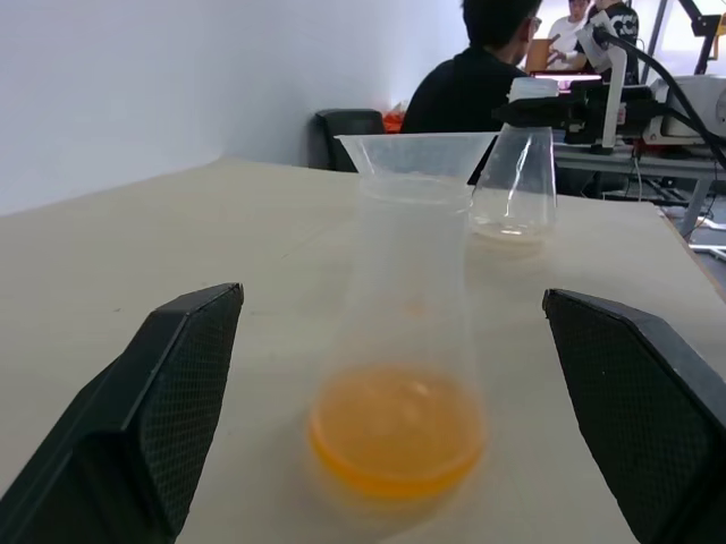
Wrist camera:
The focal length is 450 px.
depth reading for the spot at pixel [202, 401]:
75mm
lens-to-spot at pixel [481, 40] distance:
960mm
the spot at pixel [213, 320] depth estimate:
82mm
